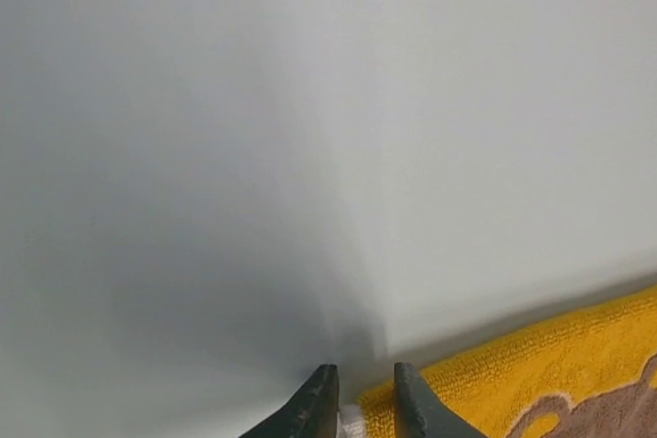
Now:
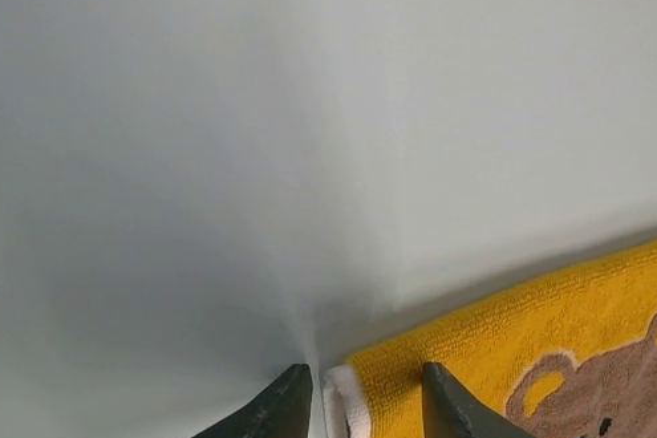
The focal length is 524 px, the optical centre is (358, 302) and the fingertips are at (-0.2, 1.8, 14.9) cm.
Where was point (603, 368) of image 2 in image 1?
[597, 409]
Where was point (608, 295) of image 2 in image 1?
[606, 340]
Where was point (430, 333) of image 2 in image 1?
[435, 376]
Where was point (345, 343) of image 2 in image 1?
[356, 380]
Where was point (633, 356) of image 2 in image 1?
[627, 398]
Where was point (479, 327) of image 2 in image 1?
[482, 371]
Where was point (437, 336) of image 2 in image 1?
[441, 379]
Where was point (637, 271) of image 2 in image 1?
[634, 318]
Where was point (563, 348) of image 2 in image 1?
[560, 390]
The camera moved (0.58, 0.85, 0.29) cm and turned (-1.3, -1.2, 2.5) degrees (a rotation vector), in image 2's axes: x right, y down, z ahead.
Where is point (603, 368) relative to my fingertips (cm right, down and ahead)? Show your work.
Same point in image 1: (597, 409)
Lens distortion: small
Without the rotation = (597, 409) rotated by (1.3, 1.2, -2.5) degrees = (614, 387)
Parallax in y = 387 - 368 = 19 px
Pixels from centre = 387 - 302 = 85 px
Depth = (focal length * move down - pixels from centre * move ahead) / parallax = (524 * 0.85 - 85 * 0.29) / 19 = (445.4 - 24.65) / 19 = 420.75 / 19 = 22.1 cm
Right of the camera ~ 10.5 cm
Down from the camera ~ 2.8 cm
From the fingertips = (right, down, depth) - fingertips = (10.5, 2.8, 22.1) - (-0.2, 1.8, 14.9) = (10.7, 1.0, 7.2) cm
Would closing now pinch that exact spot? no
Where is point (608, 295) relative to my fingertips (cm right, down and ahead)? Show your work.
Same point in image 1: (606, 340)
Lens distortion: small
Without the rotation = (606, 340) rotated by (1.3, 1.2, -2.5) degrees = (620, 317)
Parallax in y = 317 - 295 = 22 px
Pixels from centre = 317 - 302 = 15 px
Depth = (focal length * move down - pixels from centre * move ahead) / parallax = (524 * 0.85 - 15 * 0.29) / 22 = (445.4 - 4.35) / 22 = 441.05 / 22 = 20.0 cm
Right of the camera ~ 9.7 cm
Down from the camera ~ -0.3 cm
From the fingertips = (right, down, depth) - fingertips = (9.7, -0.3, 20.0) - (-0.2, 1.8, 14.9) = (9.9, -2.1, 5.1) cm
Would closing now pinch that exact spot? no
